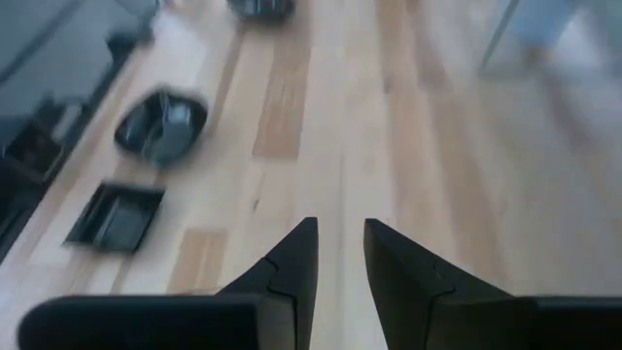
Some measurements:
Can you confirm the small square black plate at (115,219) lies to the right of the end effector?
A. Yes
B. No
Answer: B. No
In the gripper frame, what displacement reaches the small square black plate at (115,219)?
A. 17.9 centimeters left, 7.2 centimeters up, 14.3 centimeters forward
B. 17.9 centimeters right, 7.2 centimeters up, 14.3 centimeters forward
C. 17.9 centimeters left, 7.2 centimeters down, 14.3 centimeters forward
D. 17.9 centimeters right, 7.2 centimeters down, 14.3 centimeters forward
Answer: C. 17.9 centimeters left, 7.2 centimeters down, 14.3 centimeters forward
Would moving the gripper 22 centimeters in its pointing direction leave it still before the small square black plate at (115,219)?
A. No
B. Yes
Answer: A. No
